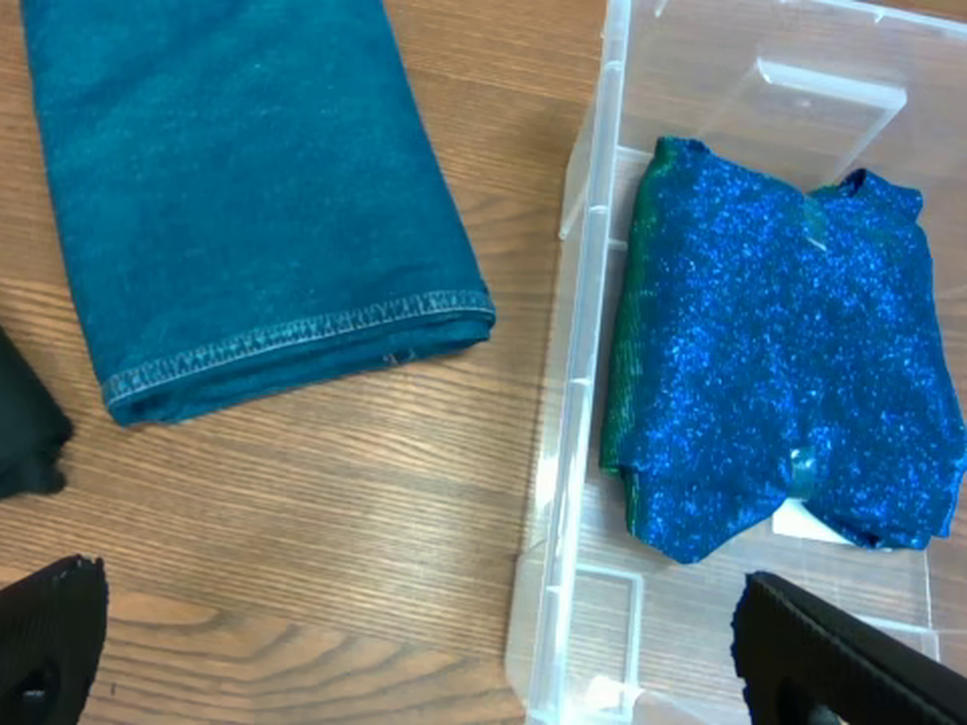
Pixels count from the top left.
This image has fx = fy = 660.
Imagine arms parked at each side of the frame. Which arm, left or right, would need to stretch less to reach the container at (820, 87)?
right
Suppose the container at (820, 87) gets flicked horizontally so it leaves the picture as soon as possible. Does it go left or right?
right
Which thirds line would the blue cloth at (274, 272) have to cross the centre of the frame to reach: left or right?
right
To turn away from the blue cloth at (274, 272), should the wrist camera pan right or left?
right
